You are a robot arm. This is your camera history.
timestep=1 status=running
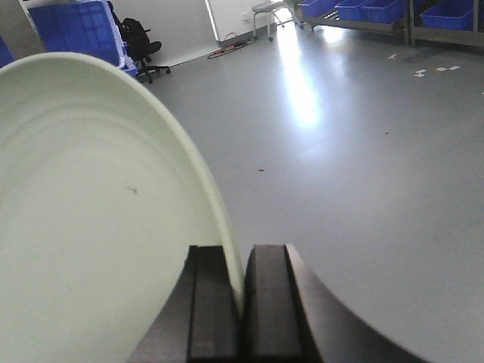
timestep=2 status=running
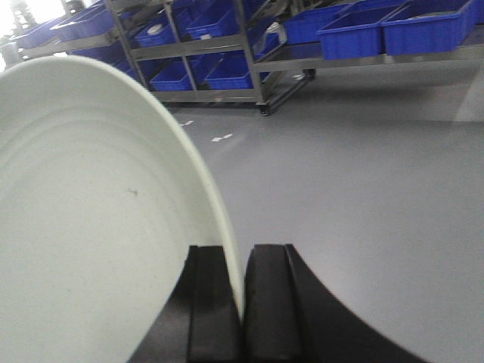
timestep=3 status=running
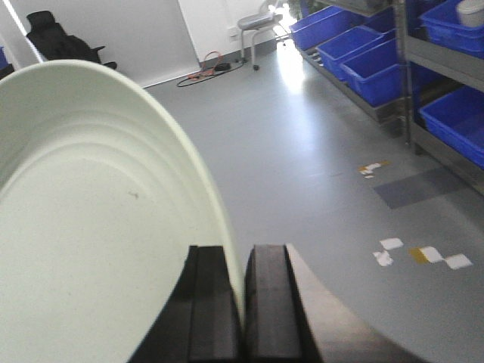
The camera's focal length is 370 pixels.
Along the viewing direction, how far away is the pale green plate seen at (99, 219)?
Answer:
Maybe 0.18 metres.
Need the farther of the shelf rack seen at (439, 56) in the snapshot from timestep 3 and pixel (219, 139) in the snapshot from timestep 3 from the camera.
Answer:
Pixel (219, 139) in the snapshot from timestep 3 lies farther out.
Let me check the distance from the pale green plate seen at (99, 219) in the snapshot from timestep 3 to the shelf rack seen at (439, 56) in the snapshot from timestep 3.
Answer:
Approximately 1.56 metres.
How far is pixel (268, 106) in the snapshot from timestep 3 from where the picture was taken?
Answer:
Estimated at 2.94 metres.
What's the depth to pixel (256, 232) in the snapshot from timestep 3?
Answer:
Depth: 1.68 metres.
